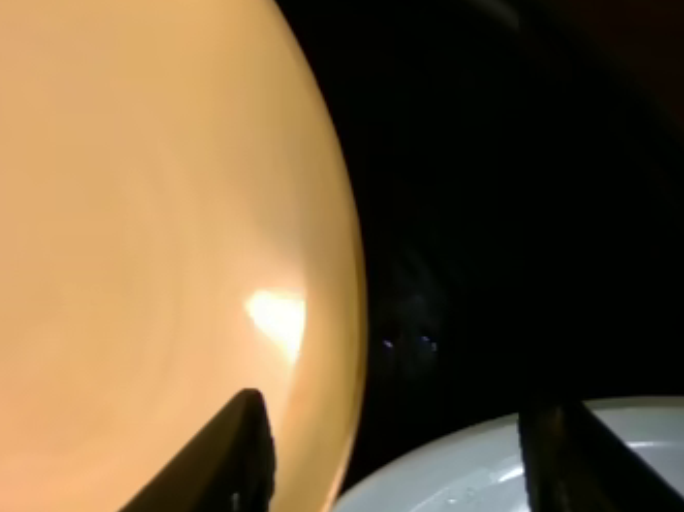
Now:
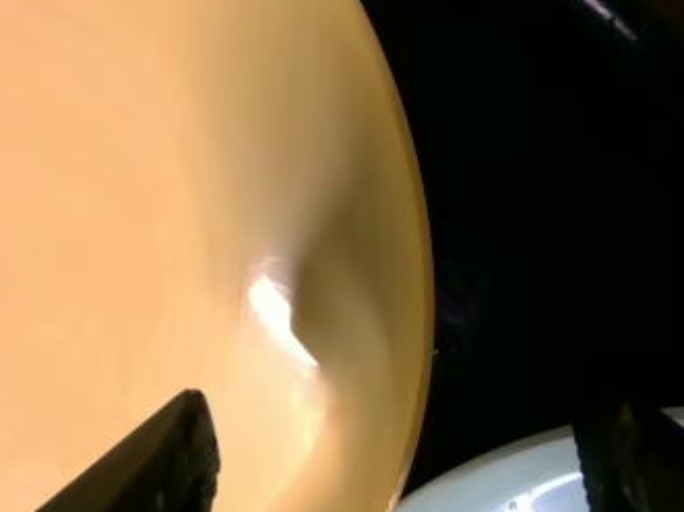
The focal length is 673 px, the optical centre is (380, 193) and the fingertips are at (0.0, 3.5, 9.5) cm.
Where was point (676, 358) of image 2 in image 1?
[604, 342]
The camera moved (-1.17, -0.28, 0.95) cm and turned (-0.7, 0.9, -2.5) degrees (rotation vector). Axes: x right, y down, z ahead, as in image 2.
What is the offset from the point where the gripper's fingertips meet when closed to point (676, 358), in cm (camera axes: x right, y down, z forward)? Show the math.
Match in image 1: (604, 342)
Lens distortion: small
Without the rotation = (604, 342) rotated by (0.7, -0.9, 2.5) degrees = (585, 342)
Parallax in x = 585 - 676 = -91 px
Pixels from centre = 585 - 380 = 205 px
Depth = (focal length × move right - pixels from centre × move ahead) / parallax = (673 × (-1.17) - 205 × 0.95) / (-91) = (-787.41 - 194.75) / (-91) = -982.16 / (-91) = 10.8 cm
Right of the camera = (x - centre x) × depth / focal length = (676 - 380) × 10.8 / 673 = 4.8 cm
Down from the camera = (y - centre y) × depth / focal length = (358 - 193) × 10.8 / 673 = 2.6 cm
From the fingertips = (right, down, depth) - fingertips = (4.8, 2.6, 10.8) - (0.0, 3.5, 9.5) = (4.8, -0.9, 1.3) cm
Would the fingertips close on that exact spot? no
